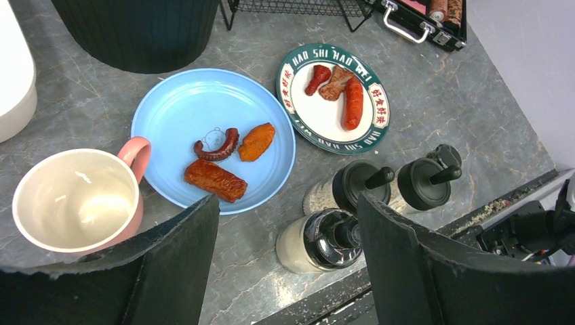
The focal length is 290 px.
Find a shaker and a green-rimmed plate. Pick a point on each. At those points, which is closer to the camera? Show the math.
Shaker: pixel (334, 193), depth ≈ 31.9 cm
Green-rimmed plate: pixel (316, 113), depth ≈ 45.7 cm
Depths: 31.9 < 45.7
Closer: shaker
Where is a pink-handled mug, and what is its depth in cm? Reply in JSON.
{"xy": [76, 201], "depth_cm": 28.2}
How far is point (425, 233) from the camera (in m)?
0.09
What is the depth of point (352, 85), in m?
0.47
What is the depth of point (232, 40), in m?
0.46
